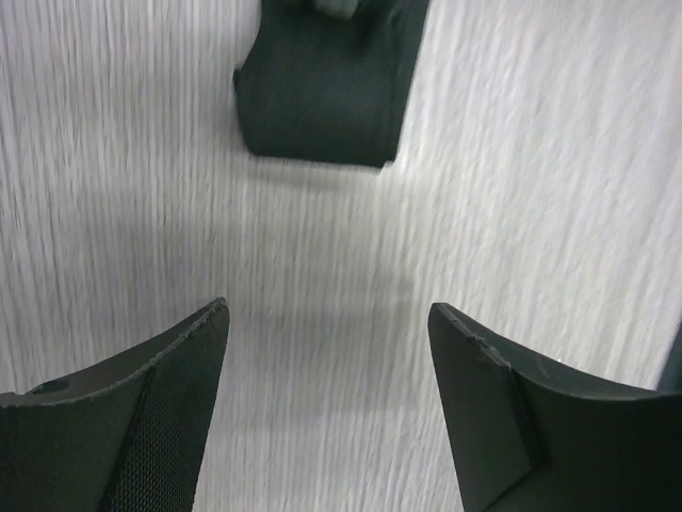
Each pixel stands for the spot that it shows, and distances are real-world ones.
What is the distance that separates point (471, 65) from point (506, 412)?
4.60 inches

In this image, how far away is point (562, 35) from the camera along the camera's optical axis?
0.487ft

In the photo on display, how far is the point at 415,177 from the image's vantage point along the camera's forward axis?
15.4 cm

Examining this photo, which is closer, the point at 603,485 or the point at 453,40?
the point at 603,485

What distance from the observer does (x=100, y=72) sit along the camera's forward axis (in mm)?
128

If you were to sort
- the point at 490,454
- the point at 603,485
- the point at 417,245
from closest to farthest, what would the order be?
the point at 603,485 < the point at 490,454 < the point at 417,245

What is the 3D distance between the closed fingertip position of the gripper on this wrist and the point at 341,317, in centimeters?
1.6

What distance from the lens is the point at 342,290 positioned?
0.529ft

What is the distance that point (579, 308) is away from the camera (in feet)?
0.597

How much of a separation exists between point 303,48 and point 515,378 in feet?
0.325

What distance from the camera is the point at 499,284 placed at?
0.564 ft

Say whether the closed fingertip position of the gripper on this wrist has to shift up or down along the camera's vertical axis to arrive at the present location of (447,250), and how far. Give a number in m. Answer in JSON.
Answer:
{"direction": "up", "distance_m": 0.021}

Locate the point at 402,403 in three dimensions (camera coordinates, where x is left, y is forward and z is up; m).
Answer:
(-0.026, 0.180, -0.063)

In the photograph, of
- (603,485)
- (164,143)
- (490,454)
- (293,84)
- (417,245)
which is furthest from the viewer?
(417,245)

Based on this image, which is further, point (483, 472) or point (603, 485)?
point (483, 472)

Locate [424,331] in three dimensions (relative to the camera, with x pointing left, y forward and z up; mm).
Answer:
(-34, 172, -30)

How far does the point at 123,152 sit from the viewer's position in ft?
0.445

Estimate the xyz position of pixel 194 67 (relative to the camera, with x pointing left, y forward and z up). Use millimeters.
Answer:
(47, 132, 61)

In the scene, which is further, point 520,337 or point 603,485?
point 520,337

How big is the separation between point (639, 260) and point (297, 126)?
160 millimetres

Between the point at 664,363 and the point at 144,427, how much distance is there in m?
0.226

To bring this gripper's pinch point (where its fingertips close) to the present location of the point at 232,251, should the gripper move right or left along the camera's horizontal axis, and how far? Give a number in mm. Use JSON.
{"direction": "left", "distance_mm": 36}

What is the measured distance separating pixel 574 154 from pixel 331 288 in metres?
0.108

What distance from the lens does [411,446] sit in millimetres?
187

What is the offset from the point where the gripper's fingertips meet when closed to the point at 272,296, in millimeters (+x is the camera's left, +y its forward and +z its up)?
(23, 8, 4)

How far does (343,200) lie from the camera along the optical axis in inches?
5.98

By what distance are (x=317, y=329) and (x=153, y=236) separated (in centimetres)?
6.8
